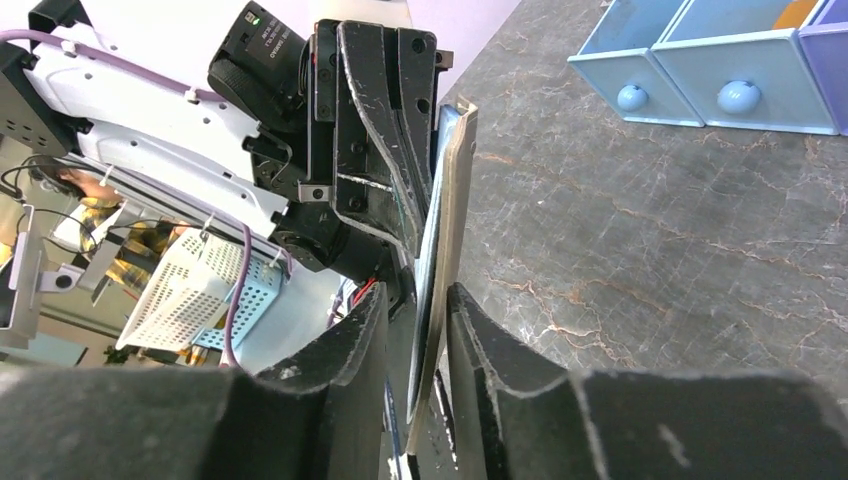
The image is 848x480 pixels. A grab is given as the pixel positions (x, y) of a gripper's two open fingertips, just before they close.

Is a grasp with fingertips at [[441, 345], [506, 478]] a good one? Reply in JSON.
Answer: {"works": true}

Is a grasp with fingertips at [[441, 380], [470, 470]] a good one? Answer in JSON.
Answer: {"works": true}

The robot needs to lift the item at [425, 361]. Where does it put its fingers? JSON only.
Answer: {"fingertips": [[436, 395], [460, 462]]}

